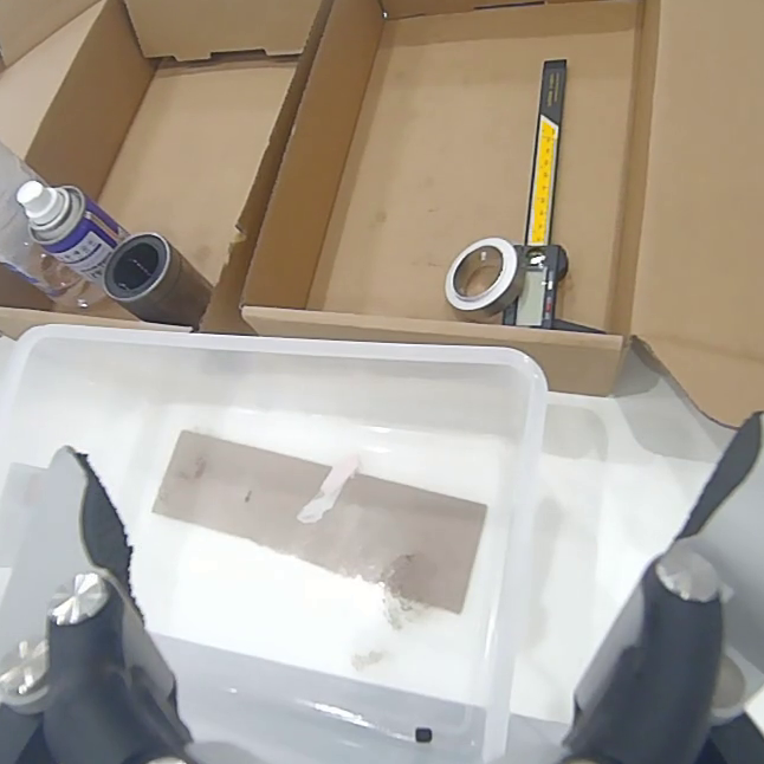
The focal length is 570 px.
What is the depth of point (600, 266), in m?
0.344
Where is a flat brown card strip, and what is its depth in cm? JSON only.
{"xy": [325, 519], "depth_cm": 34.1}
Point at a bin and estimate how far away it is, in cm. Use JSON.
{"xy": [283, 347], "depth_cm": 28.7}
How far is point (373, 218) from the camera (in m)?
0.401
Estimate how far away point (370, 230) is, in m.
0.399
